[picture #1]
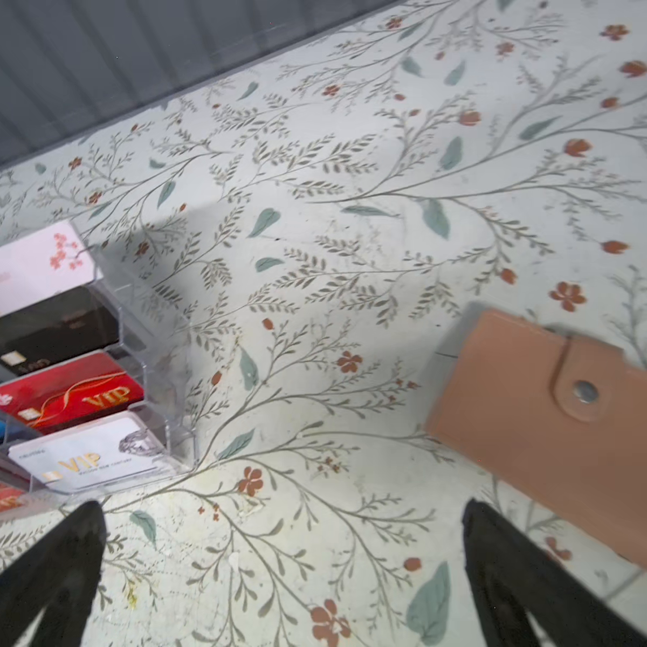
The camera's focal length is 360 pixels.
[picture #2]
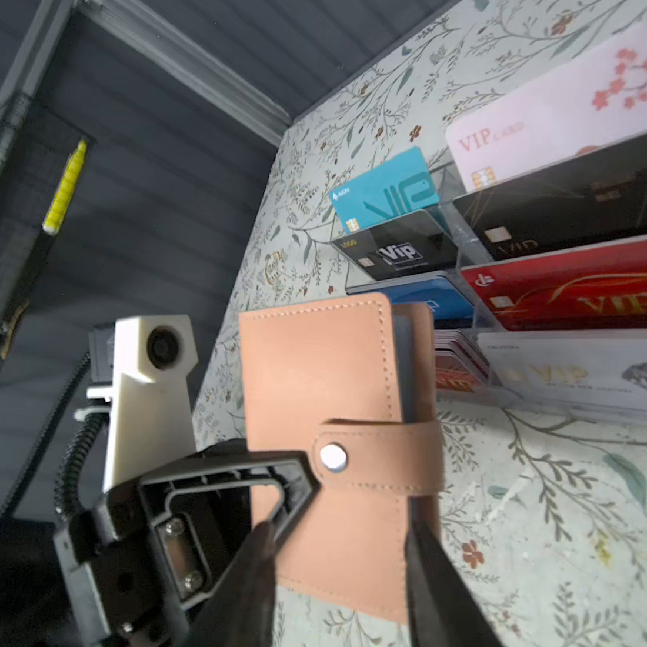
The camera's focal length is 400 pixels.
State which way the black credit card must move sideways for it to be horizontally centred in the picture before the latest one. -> Right.
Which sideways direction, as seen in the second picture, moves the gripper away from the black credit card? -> Left.
